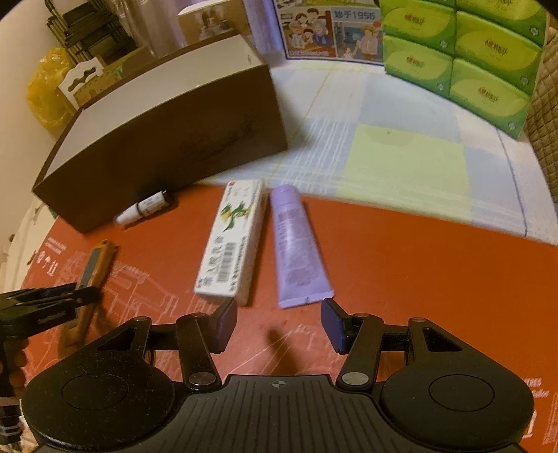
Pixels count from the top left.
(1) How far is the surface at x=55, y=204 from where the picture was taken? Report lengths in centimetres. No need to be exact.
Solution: Somewhere near 26 centimetres.
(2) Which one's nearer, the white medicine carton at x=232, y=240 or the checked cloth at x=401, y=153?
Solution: The white medicine carton, it seems.
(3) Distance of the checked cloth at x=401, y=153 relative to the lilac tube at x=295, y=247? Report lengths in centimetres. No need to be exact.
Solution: Around 18 centimetres.
